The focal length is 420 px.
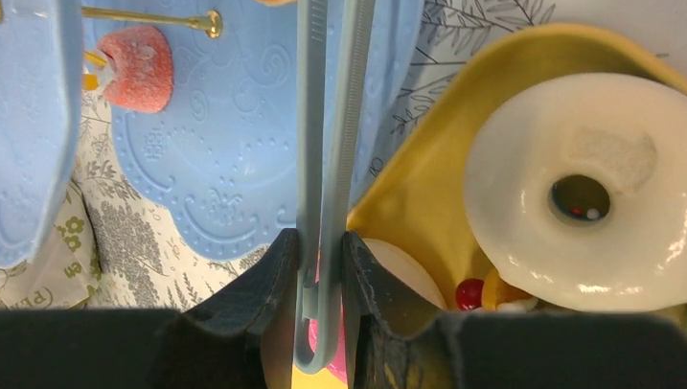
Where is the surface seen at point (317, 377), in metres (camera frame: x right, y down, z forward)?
(-0.015, 0.107, 0.243)

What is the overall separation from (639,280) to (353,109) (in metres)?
0.088

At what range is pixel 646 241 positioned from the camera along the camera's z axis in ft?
0.347

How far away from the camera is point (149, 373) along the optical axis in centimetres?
3.0

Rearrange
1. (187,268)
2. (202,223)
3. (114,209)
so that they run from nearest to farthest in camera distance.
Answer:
(202,223)
(187,268)
(114,209)

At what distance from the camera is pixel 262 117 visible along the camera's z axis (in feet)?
0.711

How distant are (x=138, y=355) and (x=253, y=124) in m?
0.201

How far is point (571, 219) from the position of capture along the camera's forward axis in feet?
0.399

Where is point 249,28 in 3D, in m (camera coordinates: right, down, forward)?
(-0.049, -0.086, 0.209)

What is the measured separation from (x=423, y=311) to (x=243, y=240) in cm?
16.6

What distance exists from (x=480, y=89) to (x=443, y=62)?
0.021 metres

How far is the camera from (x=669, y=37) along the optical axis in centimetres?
11.8

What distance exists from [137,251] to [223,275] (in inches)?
5.04

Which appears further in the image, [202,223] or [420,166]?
[202,223]

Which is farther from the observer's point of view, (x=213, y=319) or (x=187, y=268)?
(x=187, y=268)

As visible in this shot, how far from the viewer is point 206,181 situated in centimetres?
25.8

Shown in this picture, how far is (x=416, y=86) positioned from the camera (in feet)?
0.545

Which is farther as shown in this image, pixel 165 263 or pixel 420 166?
pixel 165 263

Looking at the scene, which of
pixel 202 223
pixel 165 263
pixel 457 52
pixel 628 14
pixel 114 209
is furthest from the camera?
pixel 114 209

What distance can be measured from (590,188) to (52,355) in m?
0.127

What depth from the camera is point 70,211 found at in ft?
1.308

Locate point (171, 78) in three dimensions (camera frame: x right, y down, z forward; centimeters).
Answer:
(-10.9, -7.4, 25.6)

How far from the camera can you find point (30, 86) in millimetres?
140
